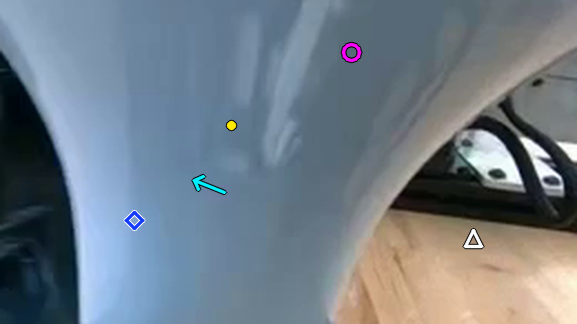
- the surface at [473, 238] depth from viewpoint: 41.1 cm.
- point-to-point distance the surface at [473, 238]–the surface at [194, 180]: 35.9 cm.
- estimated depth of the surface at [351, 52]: 6.4 cm.
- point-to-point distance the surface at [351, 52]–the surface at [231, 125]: 1.2 cm.
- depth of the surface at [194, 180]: 7.0 cm.
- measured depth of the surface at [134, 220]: 7.4 cm.
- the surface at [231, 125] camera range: 6.6 cm.
